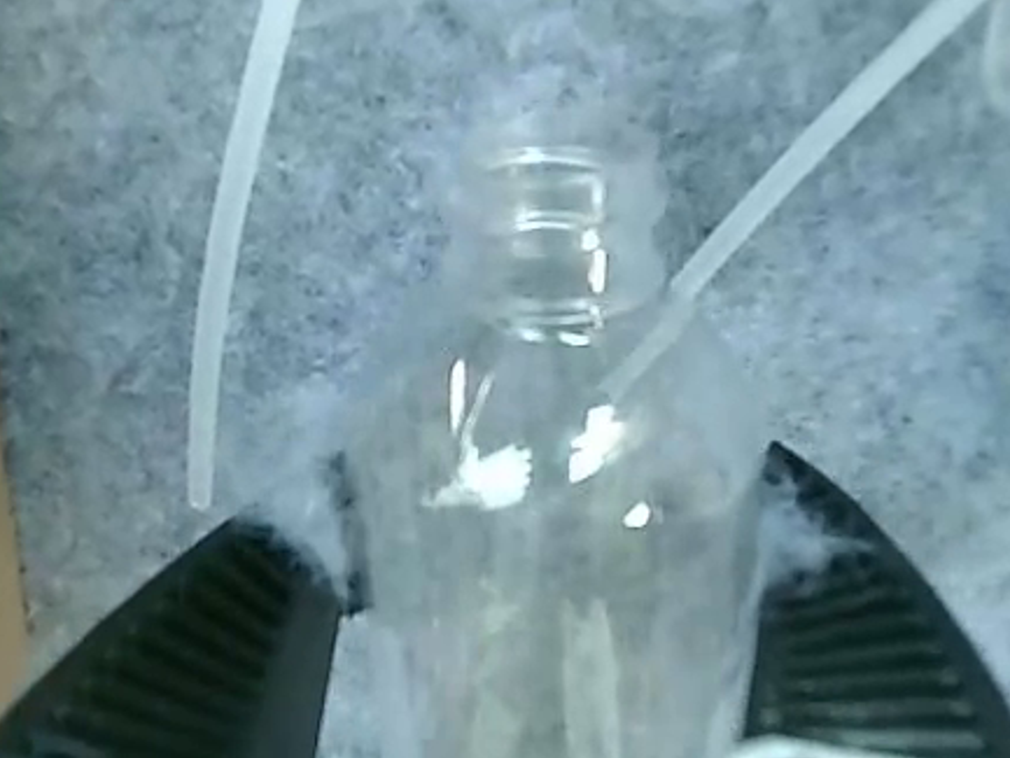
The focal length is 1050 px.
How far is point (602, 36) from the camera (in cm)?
10.7
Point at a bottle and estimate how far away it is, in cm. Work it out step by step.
Position in the image: (558, 525)
Edges: (355, 500), (752, 500)
Span in the image = 752 - 355 = 397 px
True span: about 4.5 cm
Depth = focal length * true span / span in the image = 1050 * 4.5 / 397 = 11.9 cm
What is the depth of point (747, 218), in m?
0.117
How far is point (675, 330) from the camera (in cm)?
11.7
